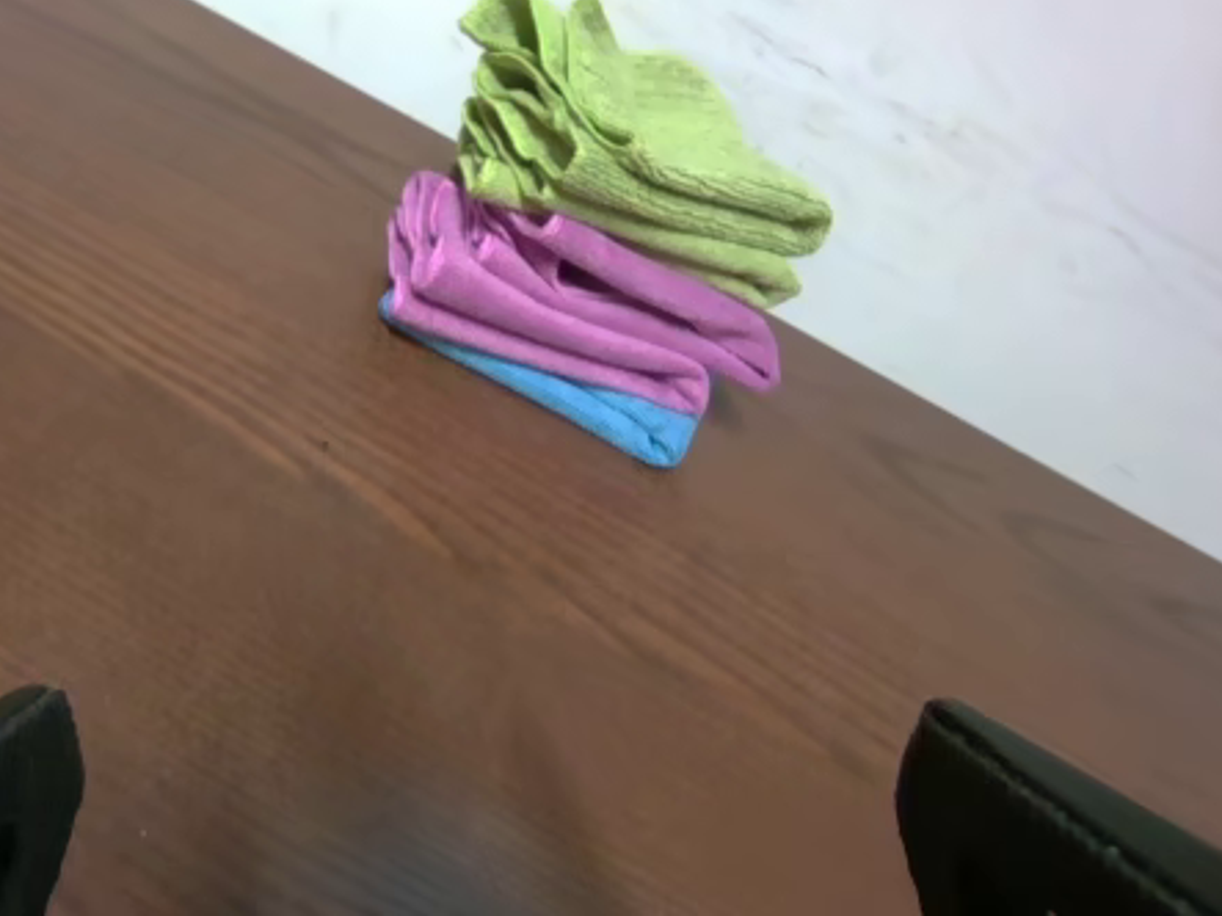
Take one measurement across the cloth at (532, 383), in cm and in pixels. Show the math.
Real size ~ 14.8 cm
Edges: (389, 325), (685, 446)
Size in pixels = sqrt((685 - 389)**2 + (446 - 325)**2) = 320 px
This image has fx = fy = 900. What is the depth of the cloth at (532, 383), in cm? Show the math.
Depth = focal length * real size / size in pixels = 900 * 14.8 / 320 = 41.6 cm
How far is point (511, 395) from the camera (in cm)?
41.4
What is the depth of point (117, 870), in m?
0.208
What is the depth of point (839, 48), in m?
0.551
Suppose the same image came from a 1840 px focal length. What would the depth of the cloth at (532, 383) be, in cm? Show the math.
Depth = focal length * real size / size in pixels = 1840 * 14.8 / 320 = 85.1 cm
